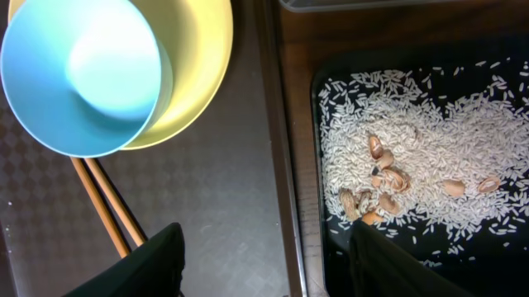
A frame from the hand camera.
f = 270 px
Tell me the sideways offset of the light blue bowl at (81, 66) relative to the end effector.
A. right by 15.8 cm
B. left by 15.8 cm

B

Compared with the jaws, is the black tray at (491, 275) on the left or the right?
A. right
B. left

A

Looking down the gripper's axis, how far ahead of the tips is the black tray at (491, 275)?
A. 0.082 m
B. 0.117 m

A

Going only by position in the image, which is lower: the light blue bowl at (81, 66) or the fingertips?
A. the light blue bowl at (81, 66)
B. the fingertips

B

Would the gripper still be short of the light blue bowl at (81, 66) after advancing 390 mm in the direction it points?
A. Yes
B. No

B

